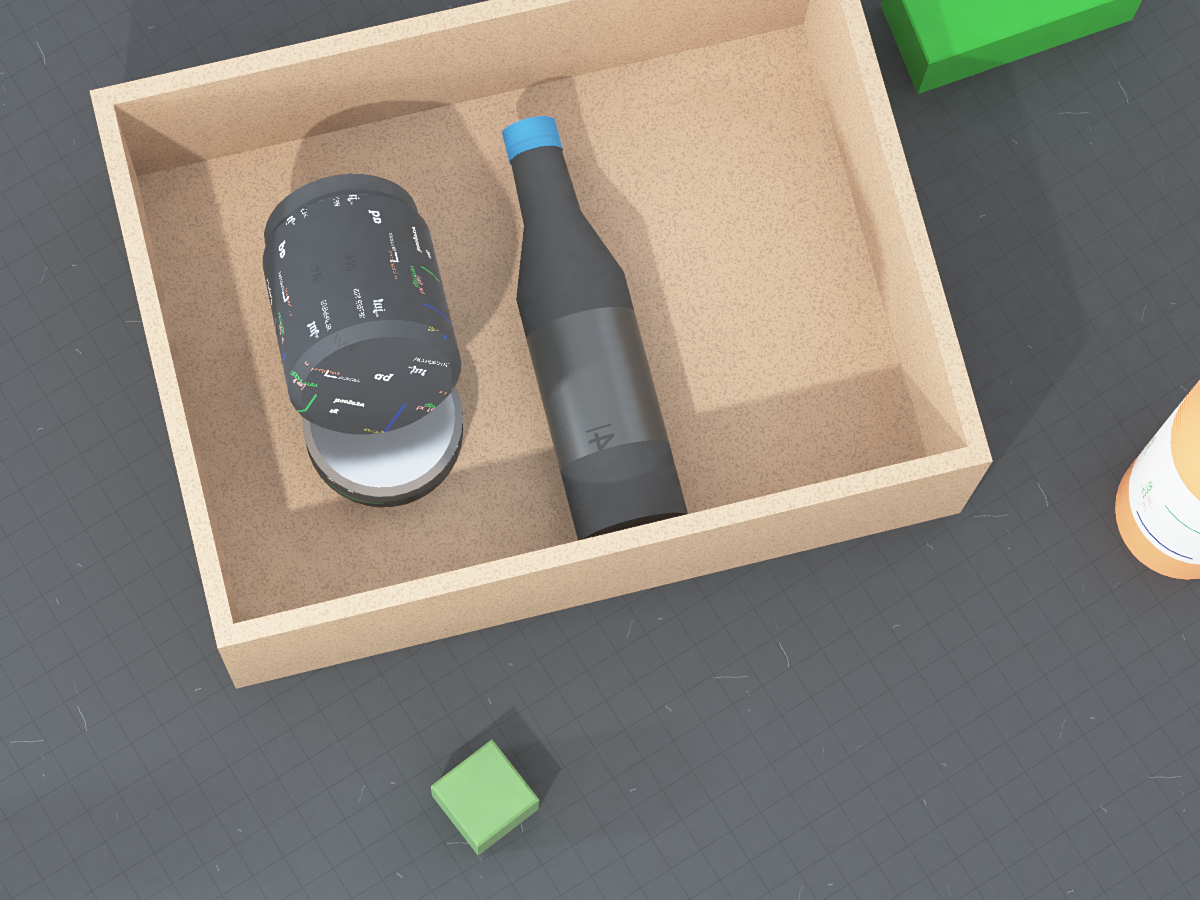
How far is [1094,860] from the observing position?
1.750 metres

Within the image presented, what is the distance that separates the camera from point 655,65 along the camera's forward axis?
184.4 cm

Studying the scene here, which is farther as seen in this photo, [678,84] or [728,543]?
[678,84]

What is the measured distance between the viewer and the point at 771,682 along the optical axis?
69.57 inches

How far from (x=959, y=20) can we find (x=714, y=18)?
0.133m

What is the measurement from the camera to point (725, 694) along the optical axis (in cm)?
176.5

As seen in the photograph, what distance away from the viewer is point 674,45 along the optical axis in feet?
6.015

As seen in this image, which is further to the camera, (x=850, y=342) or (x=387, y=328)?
(x=850, y=342)

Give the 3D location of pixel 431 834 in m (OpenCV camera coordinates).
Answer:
(-0.089, 0.202, 1.742)

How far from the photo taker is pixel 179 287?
71.08 inches

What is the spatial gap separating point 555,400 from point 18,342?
0.298 metres

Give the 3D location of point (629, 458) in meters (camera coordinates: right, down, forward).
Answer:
(0.015, 0.004, 1.729)

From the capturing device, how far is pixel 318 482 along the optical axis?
70.16 inches

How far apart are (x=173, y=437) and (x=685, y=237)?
32.4cm

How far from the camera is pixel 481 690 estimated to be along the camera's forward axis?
1.761m

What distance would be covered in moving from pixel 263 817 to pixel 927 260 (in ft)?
1.484
